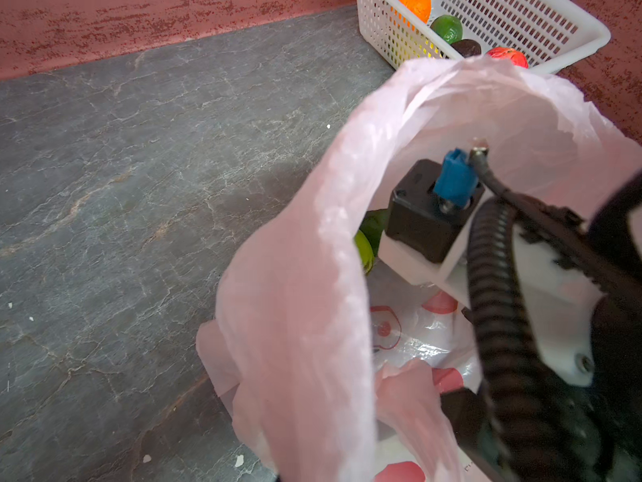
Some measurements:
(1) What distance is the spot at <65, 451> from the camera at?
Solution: ~9.3 inches.
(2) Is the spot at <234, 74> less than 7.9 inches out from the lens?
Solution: No.
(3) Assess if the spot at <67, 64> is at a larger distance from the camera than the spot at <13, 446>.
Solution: Yes.
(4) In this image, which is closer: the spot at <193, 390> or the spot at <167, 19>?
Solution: The spot at <193, 390>.
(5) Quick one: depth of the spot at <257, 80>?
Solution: ~17.9 inches.
